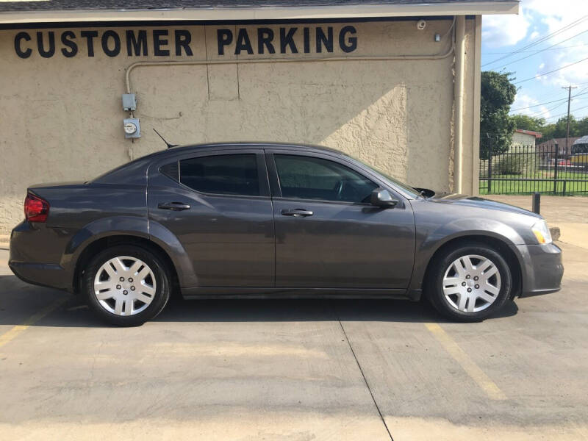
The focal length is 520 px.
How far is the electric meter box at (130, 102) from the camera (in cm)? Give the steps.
Edges: (129, 93), (129, 111)
True size ≈ 29.8 cm
Size in pixels = 111 - 93 = 18 px
Depth = focal length × true size / size in pixels = 520 × 29.8 / 18 = 860.9 cm
